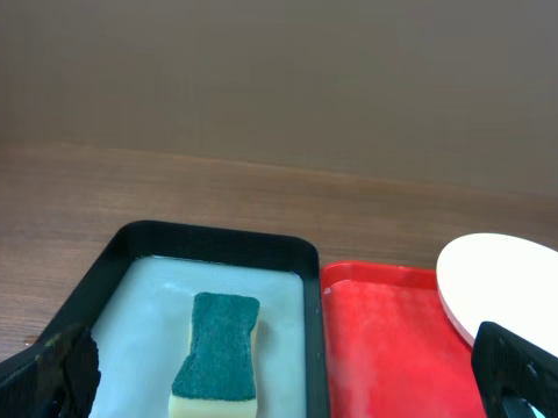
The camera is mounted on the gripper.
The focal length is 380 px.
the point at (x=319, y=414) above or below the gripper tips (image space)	Below
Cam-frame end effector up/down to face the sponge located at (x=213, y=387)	Down
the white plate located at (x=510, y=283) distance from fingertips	0.378 m
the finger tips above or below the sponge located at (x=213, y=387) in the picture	Above
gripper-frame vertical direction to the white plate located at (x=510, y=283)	Down
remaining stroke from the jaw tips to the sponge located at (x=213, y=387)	0.091 m
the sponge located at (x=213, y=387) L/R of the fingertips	Left
